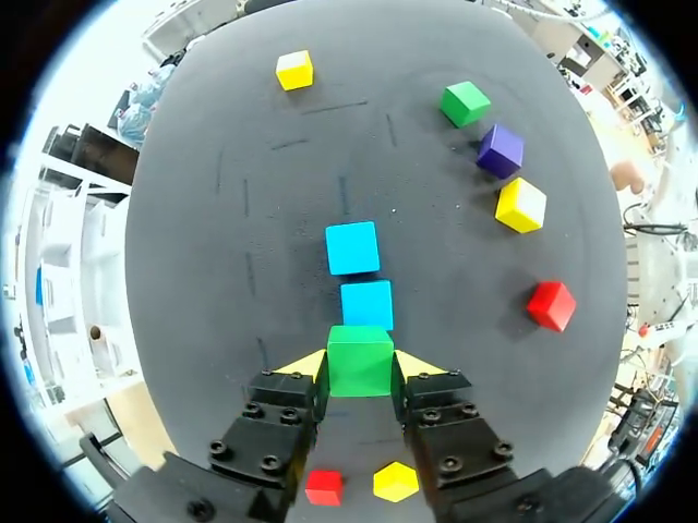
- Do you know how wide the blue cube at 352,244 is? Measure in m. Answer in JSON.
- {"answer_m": 0.03}
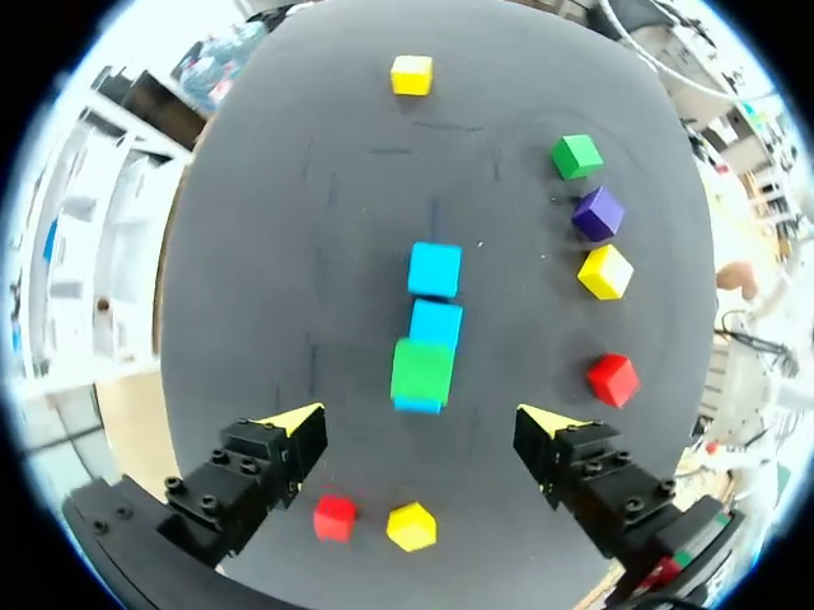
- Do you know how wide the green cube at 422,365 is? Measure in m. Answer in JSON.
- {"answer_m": 0.03}
